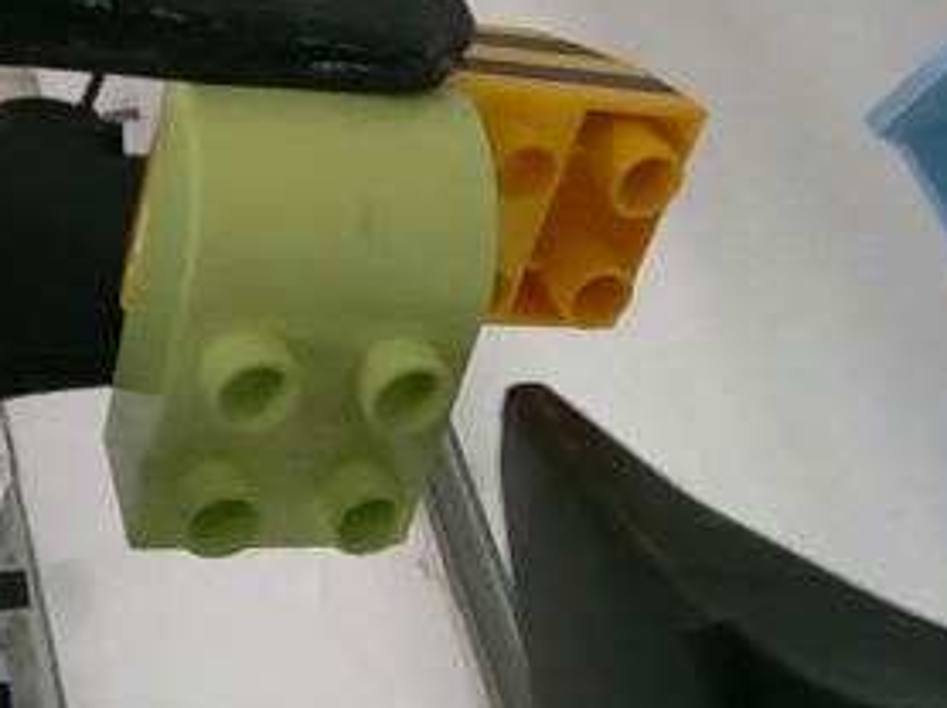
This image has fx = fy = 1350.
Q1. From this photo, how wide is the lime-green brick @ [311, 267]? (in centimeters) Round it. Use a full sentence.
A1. A grasp on the lime-green brick @ [311, 267] requires a jaw opening of about 3 centimetres.

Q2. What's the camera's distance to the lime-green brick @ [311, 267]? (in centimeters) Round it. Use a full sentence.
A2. The lime-green brick @ [311, 267] appears at a camera distance of 13 centimetres.

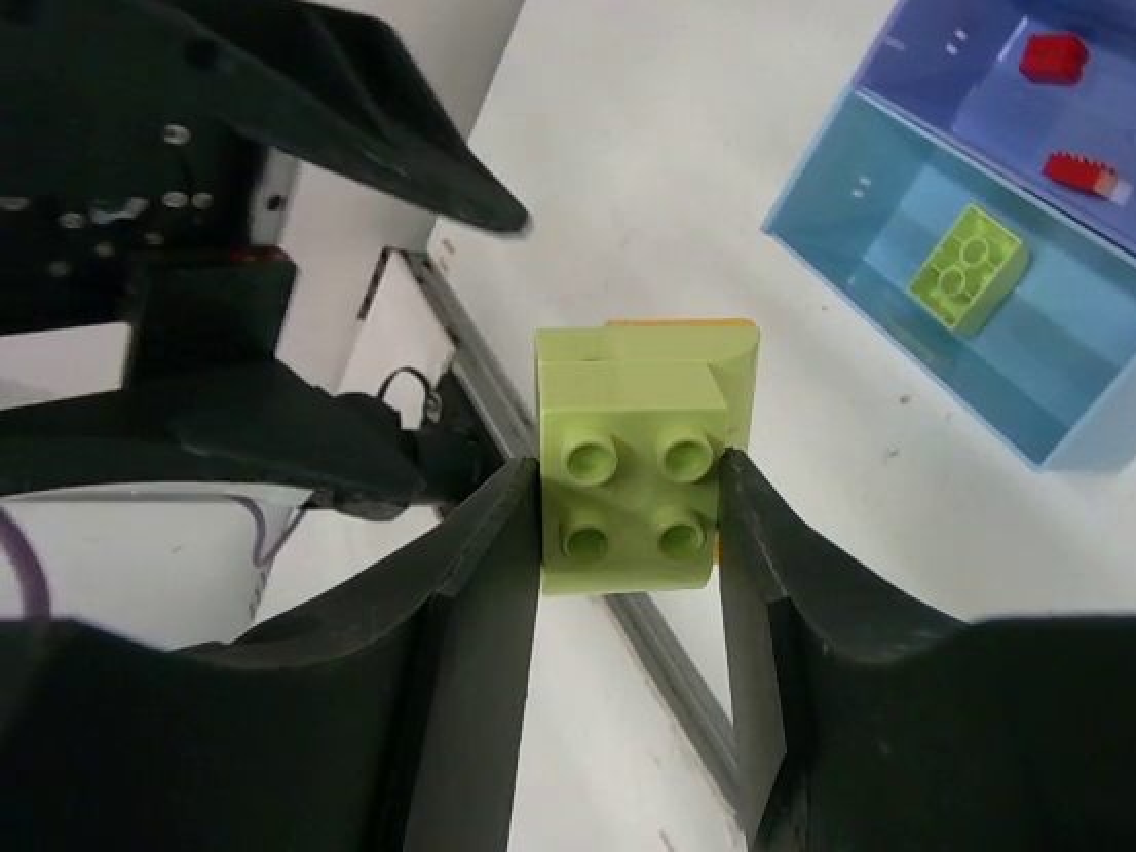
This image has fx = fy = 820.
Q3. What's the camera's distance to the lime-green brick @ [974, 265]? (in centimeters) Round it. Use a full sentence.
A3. The lime-green brick @ [974, 265] appears at a camera distance of 35 centimetres.

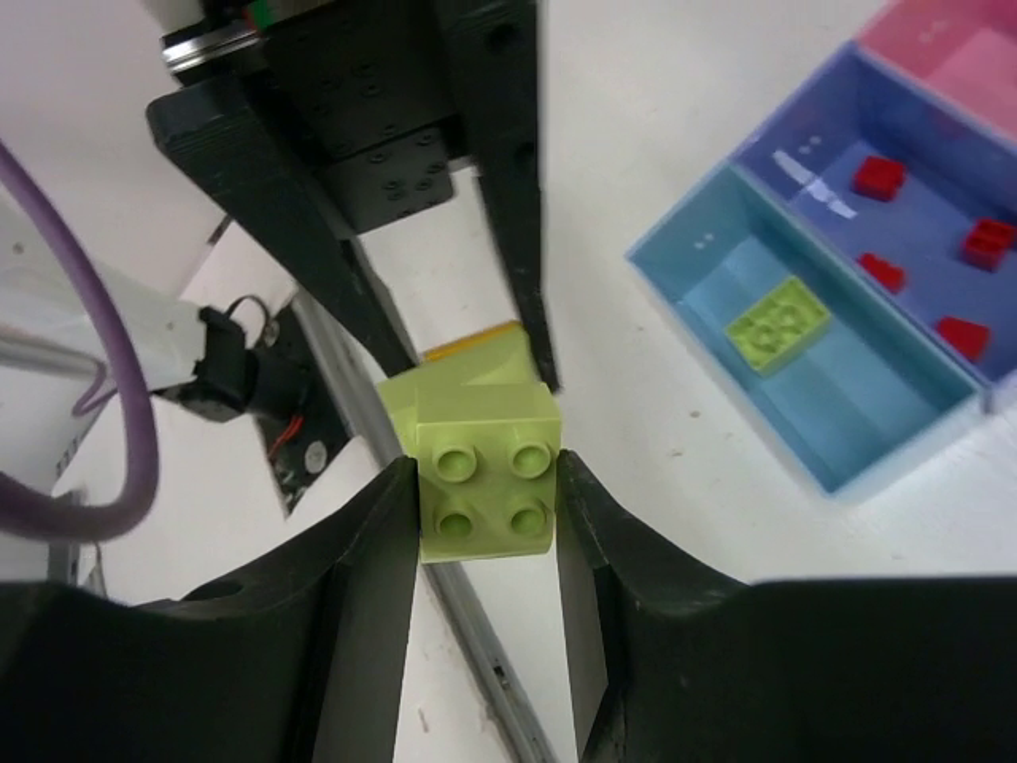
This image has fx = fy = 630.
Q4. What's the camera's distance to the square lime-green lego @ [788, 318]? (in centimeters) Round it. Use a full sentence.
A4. The square lime-green lego @ [788, 318] appears at a camera distance of 35 centimetres.

